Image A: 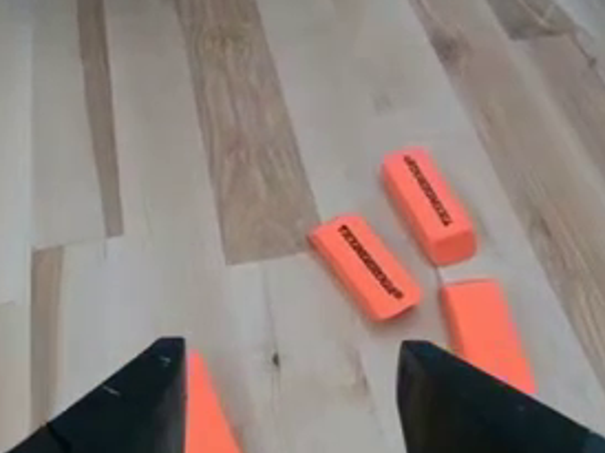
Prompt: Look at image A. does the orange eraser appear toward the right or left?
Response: right

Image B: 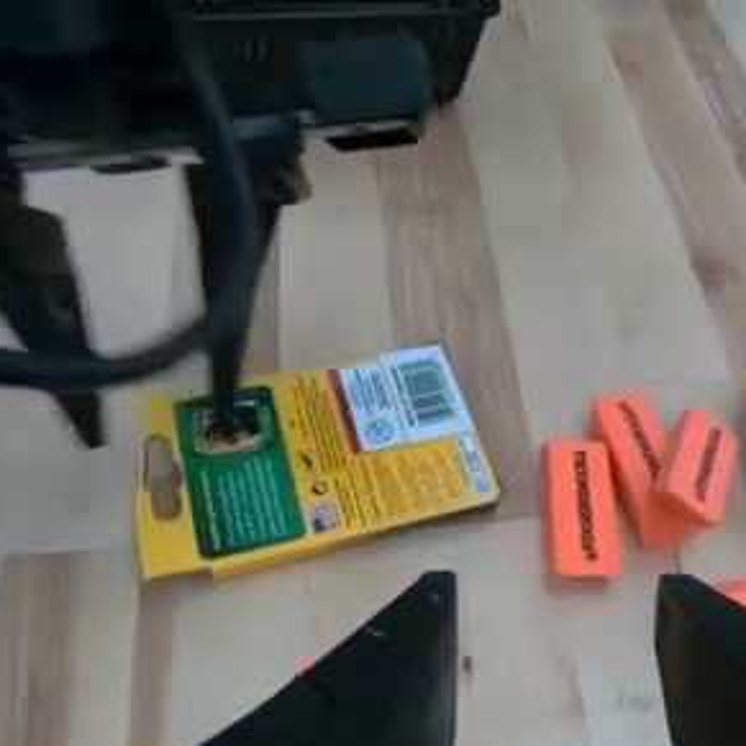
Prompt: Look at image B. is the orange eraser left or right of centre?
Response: right

